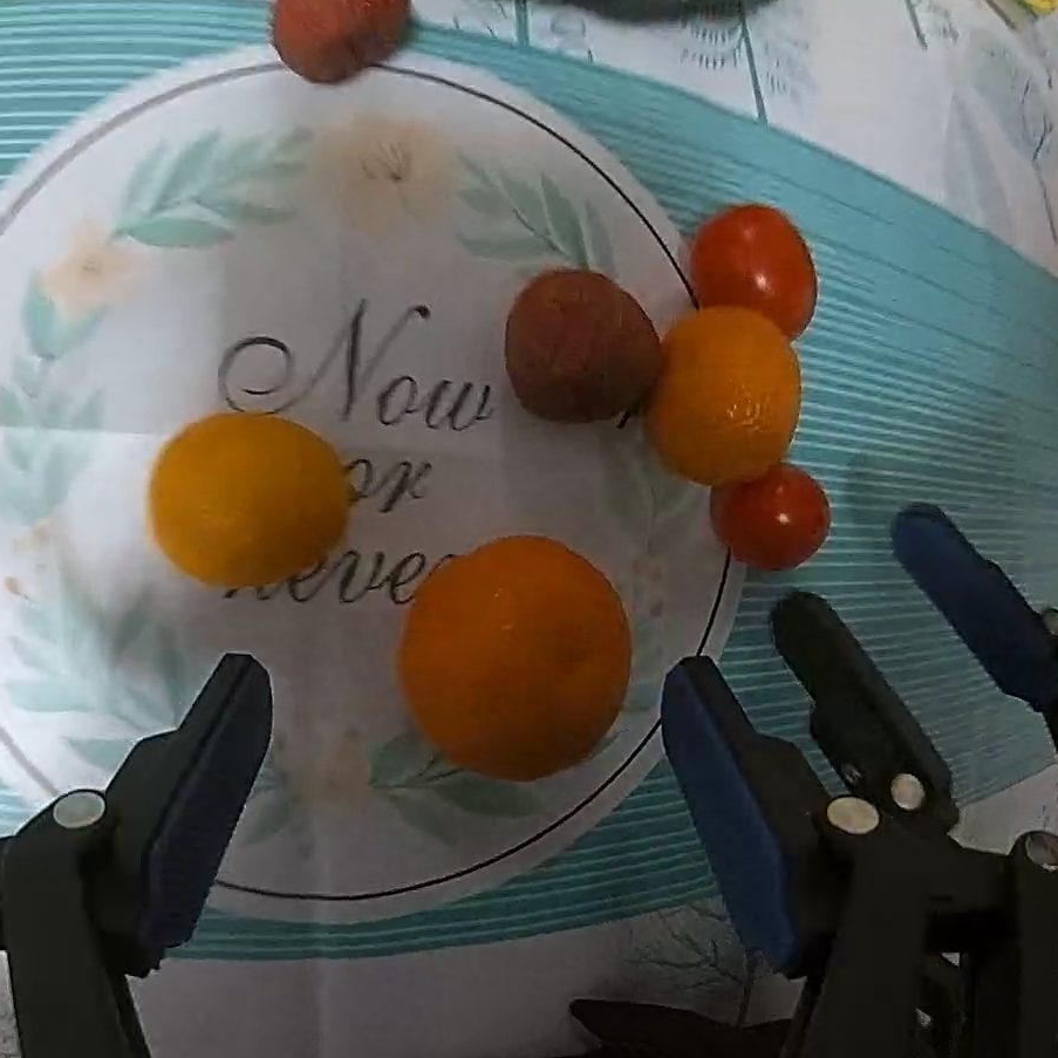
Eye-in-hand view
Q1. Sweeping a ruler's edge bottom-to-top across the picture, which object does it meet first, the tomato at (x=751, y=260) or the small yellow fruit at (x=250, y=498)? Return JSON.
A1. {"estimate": "the small yellow fruit"}

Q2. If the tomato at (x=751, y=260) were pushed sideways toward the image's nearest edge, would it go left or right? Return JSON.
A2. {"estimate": "right"}

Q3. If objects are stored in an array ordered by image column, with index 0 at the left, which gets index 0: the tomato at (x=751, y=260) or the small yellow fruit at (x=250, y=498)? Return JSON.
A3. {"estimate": "the small yellow fruit"}

